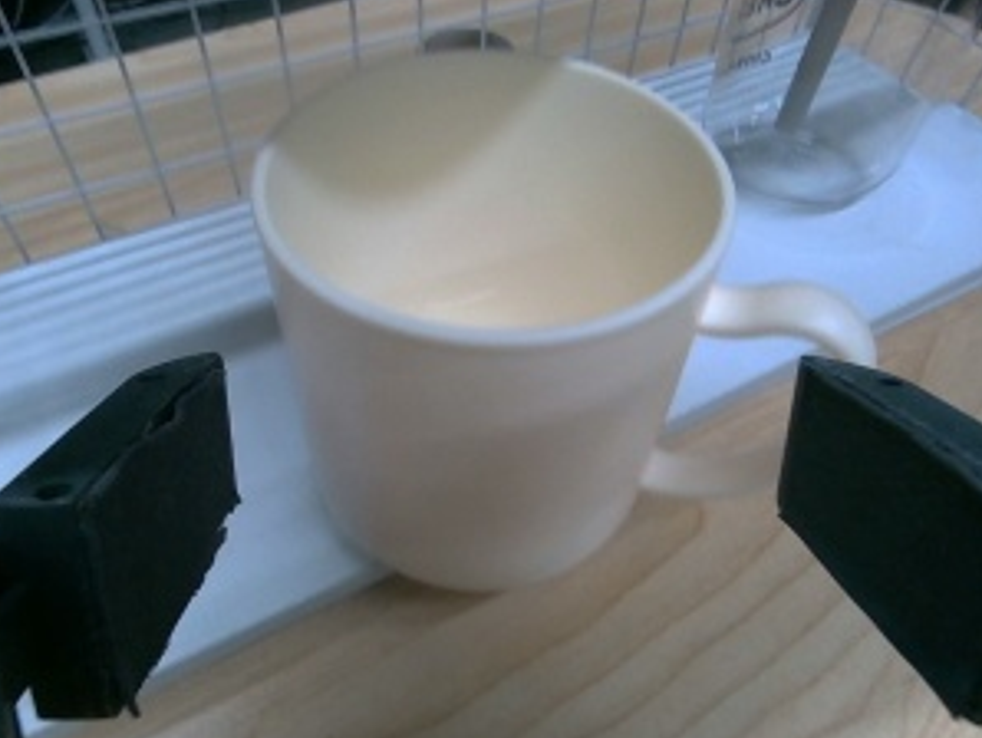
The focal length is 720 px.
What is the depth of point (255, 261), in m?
0.244
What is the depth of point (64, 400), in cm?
20.9
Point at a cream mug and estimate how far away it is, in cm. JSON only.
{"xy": [495, 196], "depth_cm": 17.3}
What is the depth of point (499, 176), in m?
0.169
